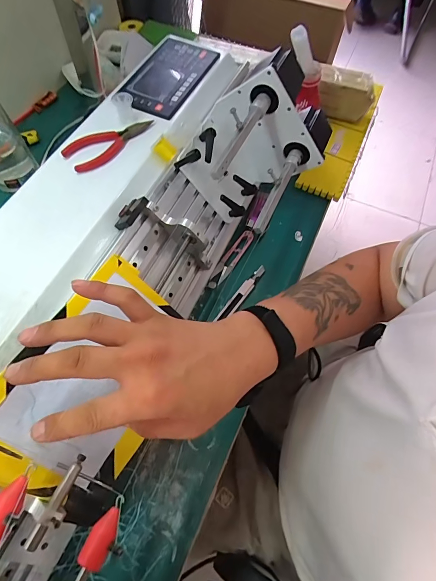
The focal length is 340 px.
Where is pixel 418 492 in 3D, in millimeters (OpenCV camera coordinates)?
(138, 139, 231)

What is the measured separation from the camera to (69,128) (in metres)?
0.63

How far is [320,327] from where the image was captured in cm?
35.9

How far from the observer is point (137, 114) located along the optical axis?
0.47 meters

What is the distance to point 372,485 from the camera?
27.6 centimetres

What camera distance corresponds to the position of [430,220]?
1724mm

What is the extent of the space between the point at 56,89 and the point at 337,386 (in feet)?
2.53

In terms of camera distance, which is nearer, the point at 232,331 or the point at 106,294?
the point at 106,294

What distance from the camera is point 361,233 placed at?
63.28 inches

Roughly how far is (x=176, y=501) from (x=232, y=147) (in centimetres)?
40.1

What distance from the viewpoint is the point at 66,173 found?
0.41m

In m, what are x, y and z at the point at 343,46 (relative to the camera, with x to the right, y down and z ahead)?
(0.825, -1.601, 2.200)

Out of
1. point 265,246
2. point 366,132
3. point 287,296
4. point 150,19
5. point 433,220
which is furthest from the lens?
point 433,220

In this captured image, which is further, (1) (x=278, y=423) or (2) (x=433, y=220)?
(2) (x=433, y=220)

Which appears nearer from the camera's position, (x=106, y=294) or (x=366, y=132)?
(x=106, y=294)

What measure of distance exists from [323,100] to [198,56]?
267 mm

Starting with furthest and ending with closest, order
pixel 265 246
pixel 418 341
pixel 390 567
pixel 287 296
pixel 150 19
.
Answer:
pixel 150 19 > pixel 265 246 > pixel 287 296 > pixel 418 341 > pixel 390 567

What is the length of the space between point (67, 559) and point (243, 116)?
560mm

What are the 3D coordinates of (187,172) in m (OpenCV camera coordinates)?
(-0.041, -0.156, 0.446)

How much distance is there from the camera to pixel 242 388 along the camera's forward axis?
0.29m

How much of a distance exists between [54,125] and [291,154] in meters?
0.50

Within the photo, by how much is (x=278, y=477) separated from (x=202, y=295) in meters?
0.29

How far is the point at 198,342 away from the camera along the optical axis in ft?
0.92
